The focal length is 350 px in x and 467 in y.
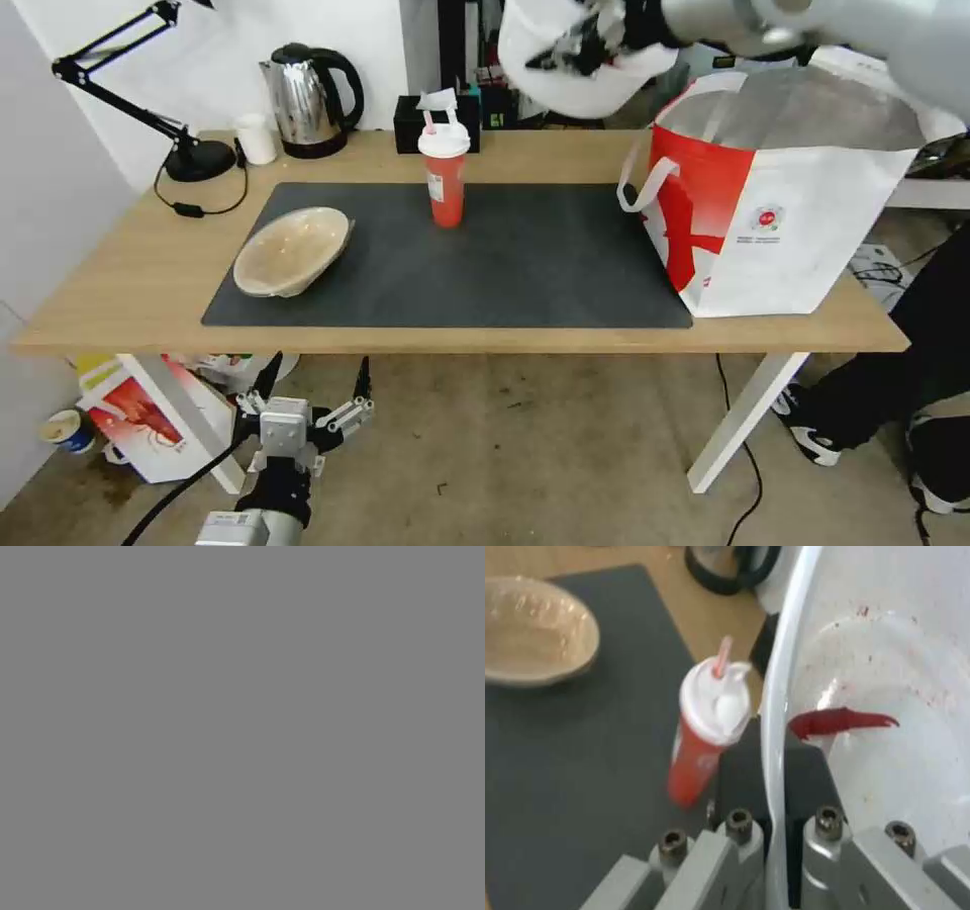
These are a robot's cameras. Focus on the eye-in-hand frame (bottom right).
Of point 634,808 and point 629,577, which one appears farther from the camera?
point 629,577

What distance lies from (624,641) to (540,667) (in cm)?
15.6

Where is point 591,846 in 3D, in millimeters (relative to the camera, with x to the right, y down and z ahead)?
(-186, 122, 483)

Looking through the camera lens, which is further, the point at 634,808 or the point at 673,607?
the point at 673,607

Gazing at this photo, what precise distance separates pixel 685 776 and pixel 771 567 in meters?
0.417

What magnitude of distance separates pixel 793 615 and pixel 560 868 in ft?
1.490

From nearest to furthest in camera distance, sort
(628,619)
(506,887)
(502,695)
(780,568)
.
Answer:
(506,887), (502,695), (628,619), (780,568)

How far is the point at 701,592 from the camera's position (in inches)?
31.04

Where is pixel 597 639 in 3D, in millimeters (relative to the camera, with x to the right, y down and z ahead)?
(-204, -104, 543)

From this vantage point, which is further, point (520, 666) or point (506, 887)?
point (520, 666)

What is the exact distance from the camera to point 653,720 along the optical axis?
0.600 m

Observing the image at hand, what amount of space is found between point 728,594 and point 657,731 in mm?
352

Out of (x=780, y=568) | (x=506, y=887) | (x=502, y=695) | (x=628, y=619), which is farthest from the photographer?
(x=780, y=568)

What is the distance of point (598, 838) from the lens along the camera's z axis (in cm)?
49.0

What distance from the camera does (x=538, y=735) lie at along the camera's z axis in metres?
0.518

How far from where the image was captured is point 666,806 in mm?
545

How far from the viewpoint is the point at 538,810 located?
18.80 inches

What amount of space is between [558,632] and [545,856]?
0.264m

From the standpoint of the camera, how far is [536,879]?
44.4 centimetres

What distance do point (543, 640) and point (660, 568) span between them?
30.8 centimetres

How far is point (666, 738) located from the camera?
0.595m

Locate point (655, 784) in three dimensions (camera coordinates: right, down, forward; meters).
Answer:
(-0.113, 0.066, 0.553)

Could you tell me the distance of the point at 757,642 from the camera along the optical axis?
71.5 cm
